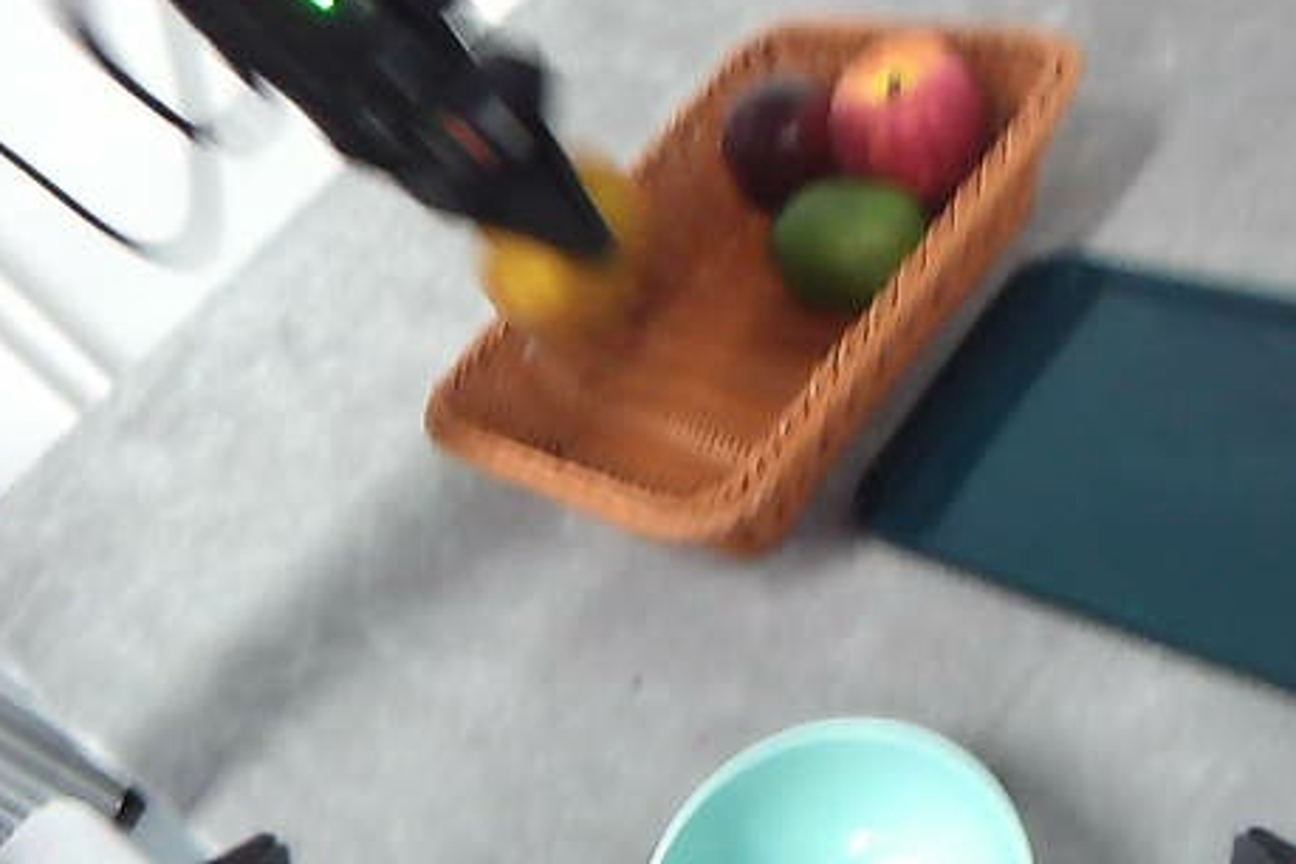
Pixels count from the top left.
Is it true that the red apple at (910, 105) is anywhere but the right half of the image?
no
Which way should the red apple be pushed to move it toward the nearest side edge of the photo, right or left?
right
